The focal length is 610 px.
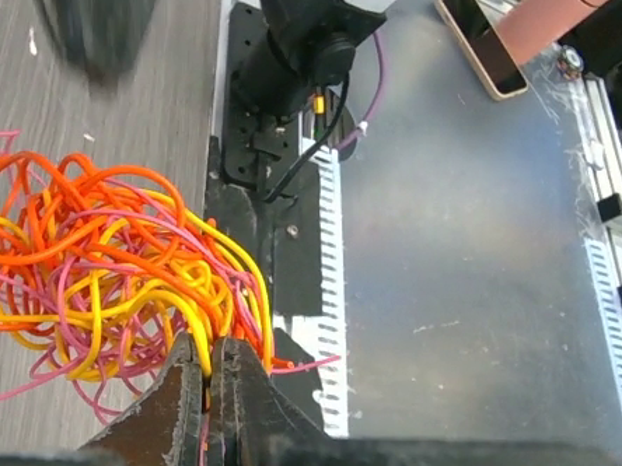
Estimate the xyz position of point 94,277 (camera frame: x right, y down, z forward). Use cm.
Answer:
(-5.3, 1.1, 14.1)

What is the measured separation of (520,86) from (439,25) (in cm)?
12.4

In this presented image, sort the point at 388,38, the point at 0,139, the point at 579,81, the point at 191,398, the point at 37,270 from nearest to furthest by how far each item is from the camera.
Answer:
the point at 191,398, the point at 37,270, the point at 0,139, the point at 388,38, the point at 579,81

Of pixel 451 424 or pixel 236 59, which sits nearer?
pixel 451 424

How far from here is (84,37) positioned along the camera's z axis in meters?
0.095

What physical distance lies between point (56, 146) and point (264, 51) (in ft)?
0.602

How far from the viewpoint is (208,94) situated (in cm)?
52.7

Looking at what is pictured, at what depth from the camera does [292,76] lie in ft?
1.621

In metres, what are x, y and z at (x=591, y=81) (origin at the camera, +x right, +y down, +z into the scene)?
(0.389, -0.210, 0.924)

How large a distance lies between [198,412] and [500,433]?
503mm

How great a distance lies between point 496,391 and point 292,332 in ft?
0.697

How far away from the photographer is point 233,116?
516 mm

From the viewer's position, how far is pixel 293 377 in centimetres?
44.9

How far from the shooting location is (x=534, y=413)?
0.573m

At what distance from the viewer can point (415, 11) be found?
75.8cm

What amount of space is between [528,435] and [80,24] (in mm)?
559

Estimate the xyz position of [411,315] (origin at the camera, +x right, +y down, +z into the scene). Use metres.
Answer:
(0.085, 0.073, 0.541)

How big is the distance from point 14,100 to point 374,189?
0.324 m

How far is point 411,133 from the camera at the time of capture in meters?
0.654

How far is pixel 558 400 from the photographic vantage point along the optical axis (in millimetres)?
598

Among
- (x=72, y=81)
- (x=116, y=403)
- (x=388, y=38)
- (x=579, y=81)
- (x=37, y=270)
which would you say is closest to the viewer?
(x=37, y=270)

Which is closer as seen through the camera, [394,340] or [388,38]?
[394,340]

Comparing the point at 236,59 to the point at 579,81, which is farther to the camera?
the point at 579,81
